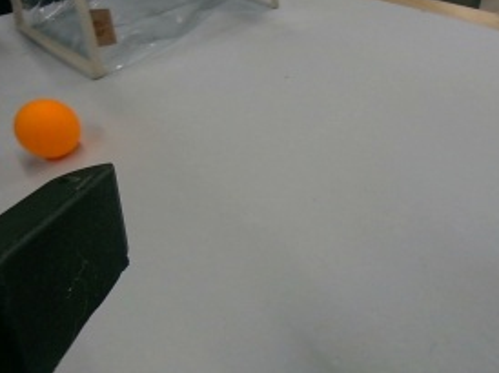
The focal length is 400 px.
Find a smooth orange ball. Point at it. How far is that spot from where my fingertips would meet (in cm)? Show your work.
Where the fingertips would meet: at (322, 206), depth ≈ 11.2 cm
Smooth orange ball: at (46, 119), depth ≈ 26.1 cm
Ahead = object depth - fingertip depth = 26.1 - 11.2 = 14.9 cm
Right of the fingertips ≈ -17.1 cm
Down from the fingertips ≈ -4.9 cm
Distance = sqrt(ahead^2 + right^2 + down^2) = sqrt(14.9^2 + (-17.1)^2 + (-4.9)^2) = 23.2 cm
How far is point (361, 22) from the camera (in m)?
0.438
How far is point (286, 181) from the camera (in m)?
0.249
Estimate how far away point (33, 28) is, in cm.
46.7
